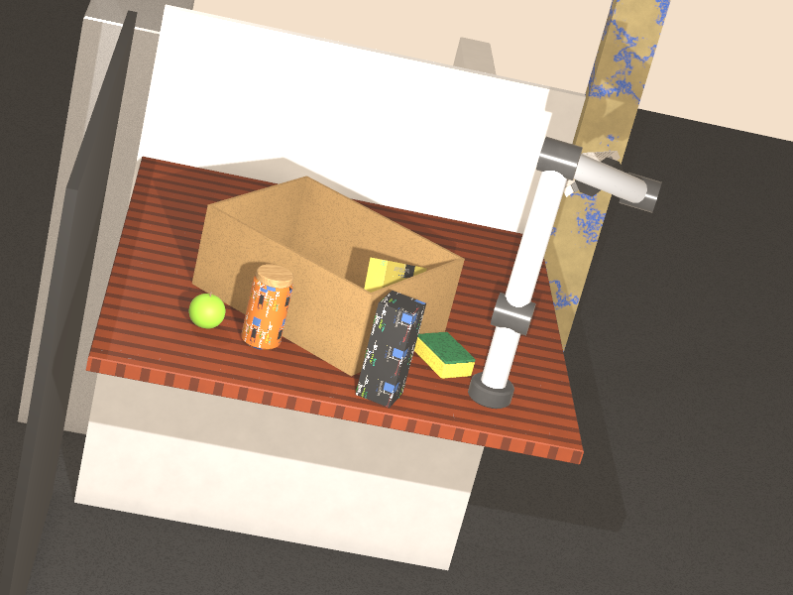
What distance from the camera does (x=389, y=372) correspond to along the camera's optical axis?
3.390 meters

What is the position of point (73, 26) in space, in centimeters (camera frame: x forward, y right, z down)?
(744.5, -126.1, -106.0)

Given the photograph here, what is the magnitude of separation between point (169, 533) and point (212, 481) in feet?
0.521

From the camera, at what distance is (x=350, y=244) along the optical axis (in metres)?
3.799

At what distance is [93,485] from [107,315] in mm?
1149

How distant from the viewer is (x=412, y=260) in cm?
371.6

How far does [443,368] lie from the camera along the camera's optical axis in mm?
3551

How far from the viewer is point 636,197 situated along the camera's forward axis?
363.9cm

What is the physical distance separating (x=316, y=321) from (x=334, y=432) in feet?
3.322

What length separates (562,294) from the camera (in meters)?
5.366

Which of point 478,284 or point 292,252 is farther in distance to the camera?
point 478,284

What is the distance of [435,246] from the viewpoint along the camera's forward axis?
12.058ft

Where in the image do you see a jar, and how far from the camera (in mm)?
(268, 306), 3455 mm

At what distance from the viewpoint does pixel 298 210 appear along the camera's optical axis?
3855mm

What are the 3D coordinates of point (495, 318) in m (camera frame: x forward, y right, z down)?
(3.436, 0.178, 0.038)

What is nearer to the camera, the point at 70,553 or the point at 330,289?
the point at 330,289

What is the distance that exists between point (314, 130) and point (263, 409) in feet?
2.325
